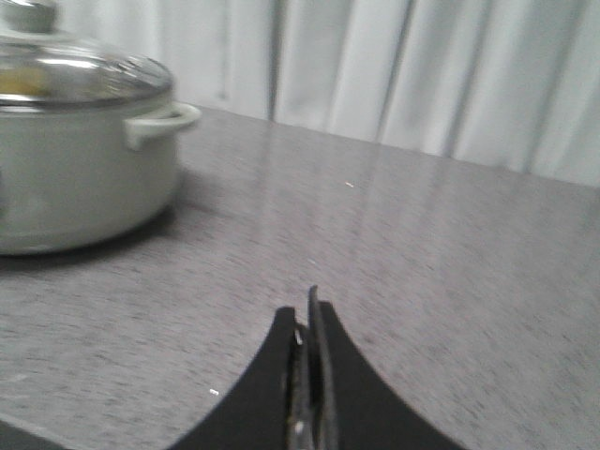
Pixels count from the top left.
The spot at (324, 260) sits 44.7 cm from the camera.
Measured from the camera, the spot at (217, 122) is 78.5 cm away.
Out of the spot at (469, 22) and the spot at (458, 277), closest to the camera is the spot at (458, 277).
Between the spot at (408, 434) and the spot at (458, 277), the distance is 40.9 cm.
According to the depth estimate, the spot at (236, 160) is 64.4 cm from the camera.
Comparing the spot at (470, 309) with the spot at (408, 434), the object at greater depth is the spot at (470, 309).
